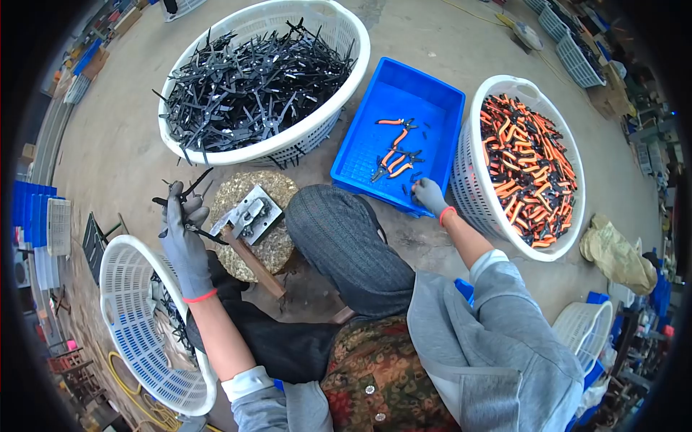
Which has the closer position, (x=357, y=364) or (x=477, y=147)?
(x=357, y=364)

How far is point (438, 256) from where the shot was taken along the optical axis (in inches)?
31.16

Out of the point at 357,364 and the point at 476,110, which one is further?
the point at 476,110

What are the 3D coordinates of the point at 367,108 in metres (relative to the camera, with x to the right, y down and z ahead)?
(0.056, -0.448, 0.770)

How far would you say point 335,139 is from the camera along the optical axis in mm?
776

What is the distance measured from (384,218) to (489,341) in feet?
2.03

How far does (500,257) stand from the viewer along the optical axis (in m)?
0.34

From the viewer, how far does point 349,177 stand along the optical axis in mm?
761

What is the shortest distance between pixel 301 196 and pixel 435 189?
37.8 cm

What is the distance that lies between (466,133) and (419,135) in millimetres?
220

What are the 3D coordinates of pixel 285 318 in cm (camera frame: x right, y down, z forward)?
(-26.0, 36.2, 77.3)

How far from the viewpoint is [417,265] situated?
0.78m

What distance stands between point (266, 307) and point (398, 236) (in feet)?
1.82

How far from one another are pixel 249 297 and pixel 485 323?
2.493 ft

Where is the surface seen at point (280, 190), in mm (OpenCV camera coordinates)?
(-151, -71, 444)

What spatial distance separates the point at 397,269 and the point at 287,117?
458 mm

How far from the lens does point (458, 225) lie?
1.476 feet

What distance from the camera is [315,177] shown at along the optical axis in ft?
2.45

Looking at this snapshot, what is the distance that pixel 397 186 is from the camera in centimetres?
78.0

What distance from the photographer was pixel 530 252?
0.50m
